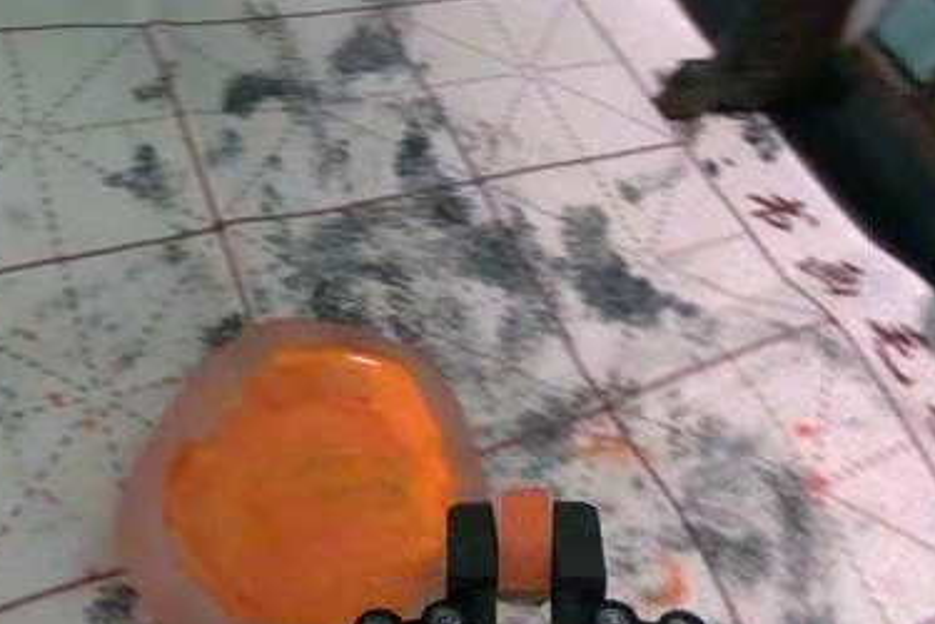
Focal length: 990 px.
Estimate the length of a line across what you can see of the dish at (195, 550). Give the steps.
Real size ≈ 10.0 cm
Opposite edges: (142, 602), (448, 388)
Size in the image = √((448 - 142)² + (602 - 388)²) = 373 px
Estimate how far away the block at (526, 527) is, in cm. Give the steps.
Real size ≈ 1.7 cm
Opposite edges: (526, 487), (526, 602)
Size in the image = 602 - 487 = 115 px
Distance from the camera = focal length × real size / size in the image = 990 × 1.7 / 115 = 14.6 cm
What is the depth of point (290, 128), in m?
0.359
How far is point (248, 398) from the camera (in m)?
0.272
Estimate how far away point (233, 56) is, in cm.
37.4
